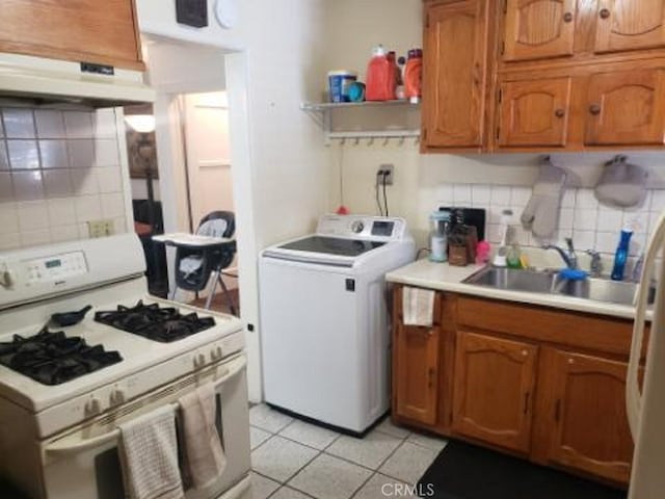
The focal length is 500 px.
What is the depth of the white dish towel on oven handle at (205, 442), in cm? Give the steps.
Edge pixels: (196, 389), (208, 486)
Real span ~ 30.2 cm
Span in the image = sqrt((208 - 196)**2 + (486 - 389)**2) = 98 px
Distance from the camera = focal length * real span / span in the image = 500 * 30.2 / 98 = 154.1 cm
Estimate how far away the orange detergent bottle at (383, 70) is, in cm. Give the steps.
Edge pixels: (381, 46), (380, 101)
Real span ~ 29.1 cm
Span in the image = sqrt((381 - 380)**2 + (101 - 46)**2) = 55 px
Distance from the camera = focal length * real span / span in the image = 500 * 29.1 / 55 = 264.5 cm
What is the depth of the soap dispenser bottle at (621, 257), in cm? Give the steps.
Edge pixels: (626, 228), (616, 280)
Real span ~ 23.8 cm
Span in the image = sqrt((626 - 616)**2 + (280 - 228)**2) = 53 px
Distance from the camera = focal length * real span / span in the image = 500 * 23.8 / 53 = 224.5 cm
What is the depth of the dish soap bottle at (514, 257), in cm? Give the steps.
Edge pixels: (513, 243), (515, 268)
Real span ~ 12.7 cm
Span in the image = sqrt((515 - 513)**2 + (268 - 243)**2) = 25 px
Distance from the camera = focal length * real span / span in the image = 500 * 12.7 / 25 = 254.0 cm
